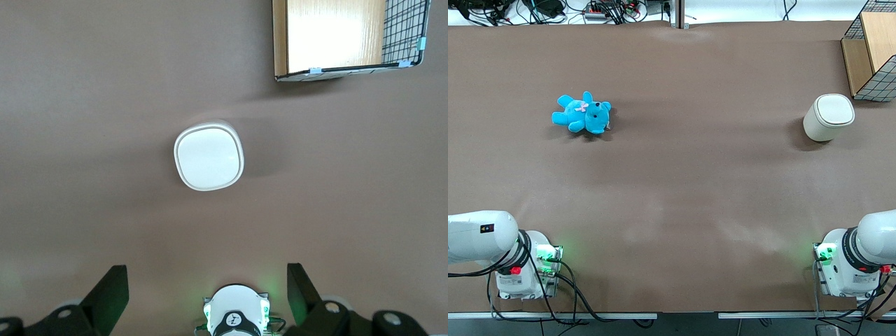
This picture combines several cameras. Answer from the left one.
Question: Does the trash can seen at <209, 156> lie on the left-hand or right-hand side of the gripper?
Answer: left

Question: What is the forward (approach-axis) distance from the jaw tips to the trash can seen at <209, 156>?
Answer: 37.6 cm

